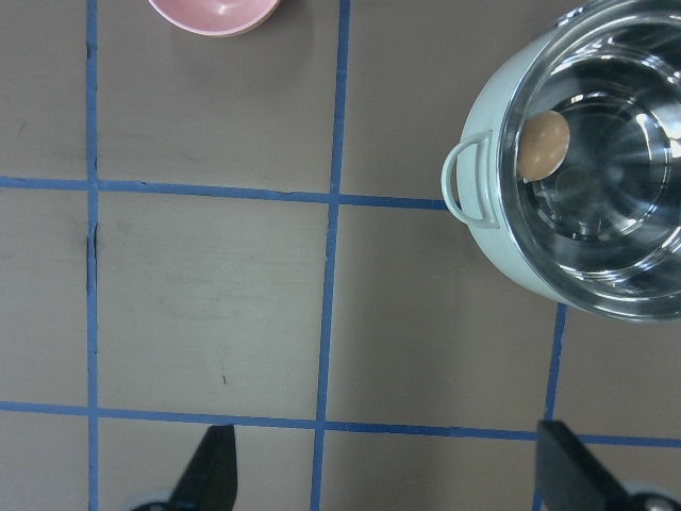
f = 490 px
> Of the spot at column 190, row 141 and the spot at column 631, row 28, which sits deeper in the scene?
(1) the spot at column 631, row 28
(2) the spot at column 190, row 141
(2) the spot at column 190, row 141
> camera to the spot at column 1, row 417 distance pls
(1) 52.1 cm
(2) 97.5 cm
(1) 52.1 cm
> Guess how far the spot at column 248, row 396 is from the lens.
(1) 51.7 cm
(2) 107.4 cm
(3) 463.0 cm
(4) 223.0 cm
(1) 51.7 cm
> the camera and the spot at column 109, row 40 more than 70 cm apart?
(1) Yes
(2) No
(2) No
